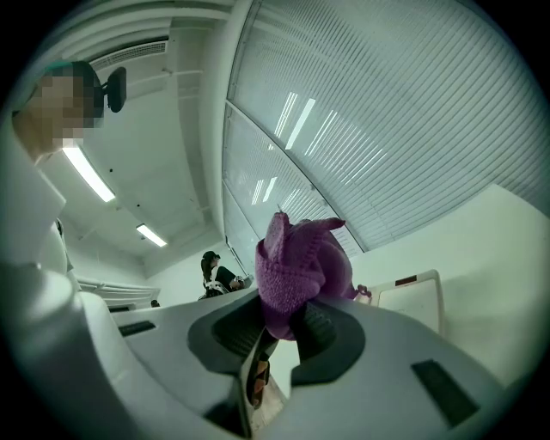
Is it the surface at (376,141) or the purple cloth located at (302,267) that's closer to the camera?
The purple cloth located at (302,267)
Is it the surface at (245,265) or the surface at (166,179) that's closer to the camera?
The surface at (166,179)
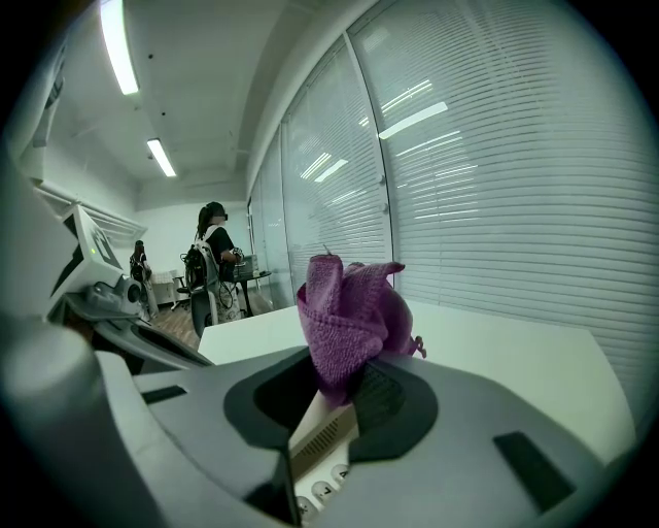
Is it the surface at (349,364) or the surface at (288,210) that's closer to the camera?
The surface at (349,364)
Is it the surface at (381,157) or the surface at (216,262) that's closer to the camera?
The surface at (381,157)
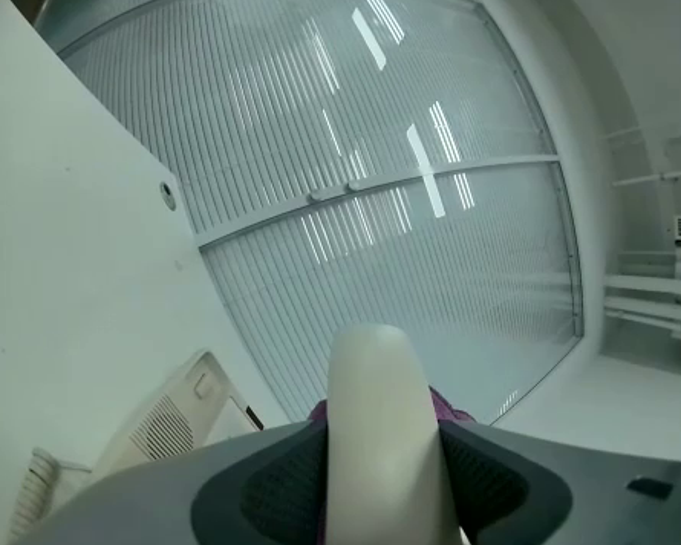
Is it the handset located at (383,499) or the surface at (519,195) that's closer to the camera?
The handset located at (383,499)
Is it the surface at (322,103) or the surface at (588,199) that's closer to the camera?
The surface at (322,103)
